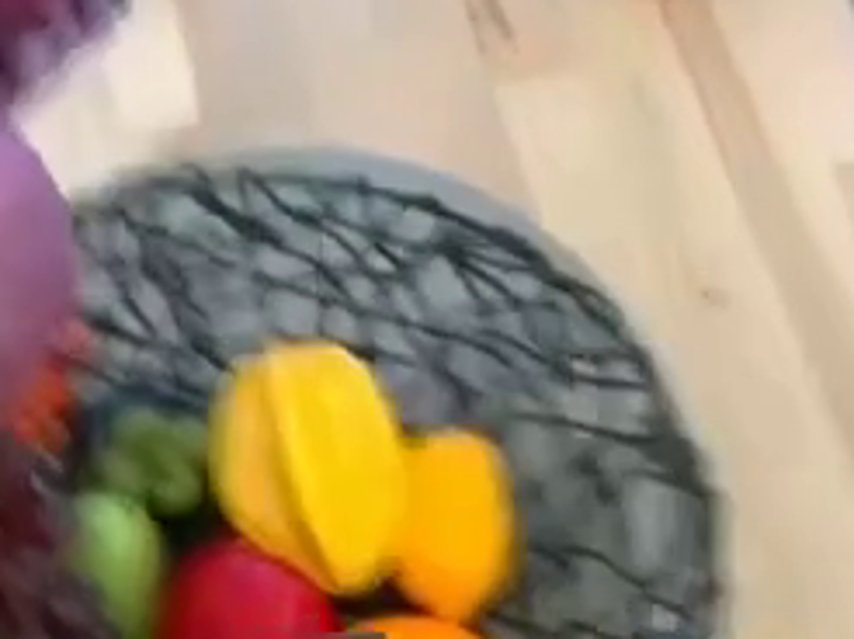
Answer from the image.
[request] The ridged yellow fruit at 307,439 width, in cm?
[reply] Approximately 7.4cm.
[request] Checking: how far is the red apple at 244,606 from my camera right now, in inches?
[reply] Somewhere near 15.8in.
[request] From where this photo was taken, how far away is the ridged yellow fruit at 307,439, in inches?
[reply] The ridged yellow fruit at 307,439 sits about 16.6in away.
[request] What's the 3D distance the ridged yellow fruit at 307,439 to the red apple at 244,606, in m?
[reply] Somewhere around 0.067m.
